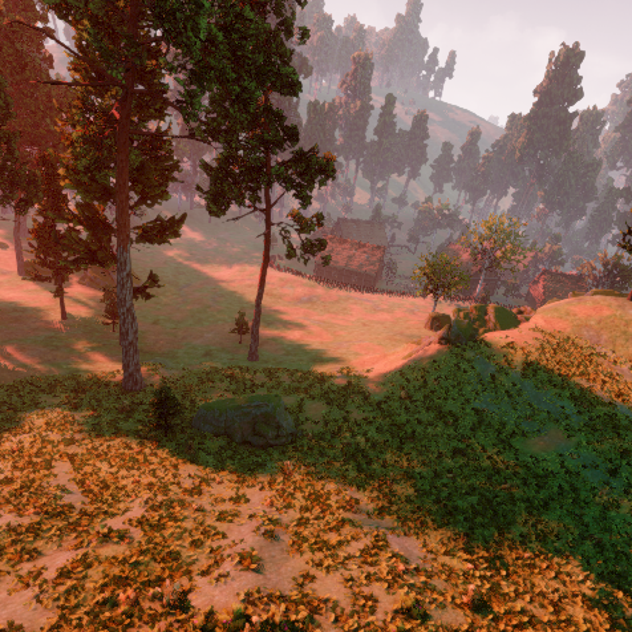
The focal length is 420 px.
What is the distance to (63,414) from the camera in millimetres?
26557

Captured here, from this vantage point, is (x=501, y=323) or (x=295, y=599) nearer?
(x=295, y=599)

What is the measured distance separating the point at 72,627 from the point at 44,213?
43258mm

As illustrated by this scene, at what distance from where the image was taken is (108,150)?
35.2 metres

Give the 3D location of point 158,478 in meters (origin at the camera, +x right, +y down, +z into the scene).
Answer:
(-7.13, 7.51, 19.45)

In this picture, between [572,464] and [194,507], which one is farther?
[572,464]

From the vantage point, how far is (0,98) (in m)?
32.6

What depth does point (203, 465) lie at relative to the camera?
22.2m

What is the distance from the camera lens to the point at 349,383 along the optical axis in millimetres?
34137

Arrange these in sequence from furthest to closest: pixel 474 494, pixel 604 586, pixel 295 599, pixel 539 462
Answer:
pixel 539 462, pixel 474 494, pixel 604 586, pixel 295 599

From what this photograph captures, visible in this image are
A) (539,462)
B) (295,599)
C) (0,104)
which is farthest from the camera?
(0,104)

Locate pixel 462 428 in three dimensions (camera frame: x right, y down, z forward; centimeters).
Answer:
(902, 694, 2510)

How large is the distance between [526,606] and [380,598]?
17.1 ft

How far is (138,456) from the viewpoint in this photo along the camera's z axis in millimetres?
22094

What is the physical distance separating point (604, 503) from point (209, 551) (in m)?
17.1

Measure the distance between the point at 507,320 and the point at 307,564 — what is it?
28.7 metres

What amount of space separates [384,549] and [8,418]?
80.4ft

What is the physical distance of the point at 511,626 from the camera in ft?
39.7

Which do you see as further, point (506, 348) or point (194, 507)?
point (506, 348)

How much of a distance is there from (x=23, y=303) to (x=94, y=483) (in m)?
40.1

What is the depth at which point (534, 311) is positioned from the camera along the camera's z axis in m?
38.5

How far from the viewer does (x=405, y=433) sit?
25.5m

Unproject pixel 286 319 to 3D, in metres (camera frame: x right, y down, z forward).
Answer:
(-3.85, 0.69, 57.64)
